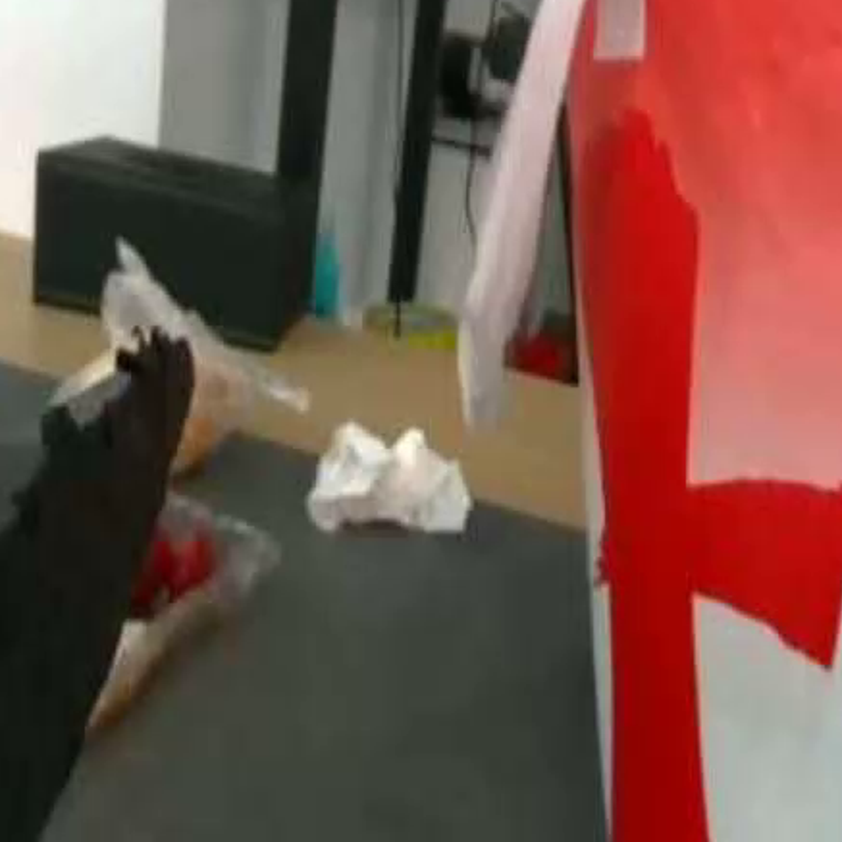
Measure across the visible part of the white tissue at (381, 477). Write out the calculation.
Real size ≈ 8.9 cm
Opposite edges: (317, 476), (463, 479)
Apparent size = √((463 - 317)² + (479 - 476)²) = 146 px
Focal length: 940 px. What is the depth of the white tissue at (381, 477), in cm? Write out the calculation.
Depth = focal length · real size / apparent size = 940 · 8.9 / 146 = 57.3 cm
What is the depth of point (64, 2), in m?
0.887
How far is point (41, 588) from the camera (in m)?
0.087
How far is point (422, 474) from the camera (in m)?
0.566
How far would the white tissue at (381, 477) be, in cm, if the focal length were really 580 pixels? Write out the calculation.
Depth = focal length · real size / apparent size = 580 · 8.9 / 146 = 35.4 cm
